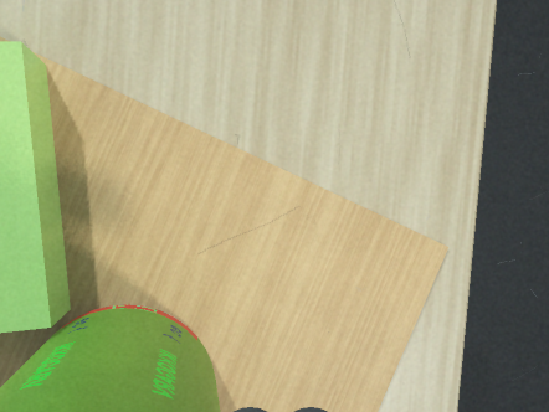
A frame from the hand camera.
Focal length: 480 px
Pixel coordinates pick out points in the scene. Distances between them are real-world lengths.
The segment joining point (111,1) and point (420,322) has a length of 19.2 cm.
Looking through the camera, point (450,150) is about 22.4 cm away.
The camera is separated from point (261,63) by 20.9 cm.
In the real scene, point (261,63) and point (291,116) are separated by 2.5 cm, point to point.
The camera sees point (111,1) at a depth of 19.8 cm.
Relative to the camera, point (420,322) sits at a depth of 22.3 cm.
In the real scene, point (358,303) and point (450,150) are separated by 8.3 cm, point to point.
